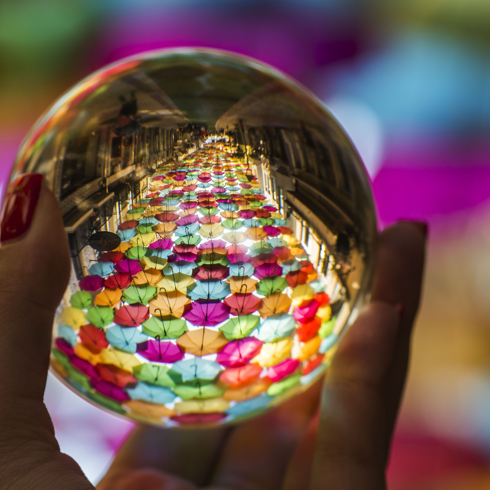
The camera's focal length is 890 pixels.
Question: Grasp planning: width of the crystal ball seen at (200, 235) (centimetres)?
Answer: approximately 8.0 centimetres

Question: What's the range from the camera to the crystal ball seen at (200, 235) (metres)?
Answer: approximately 0.178 metres

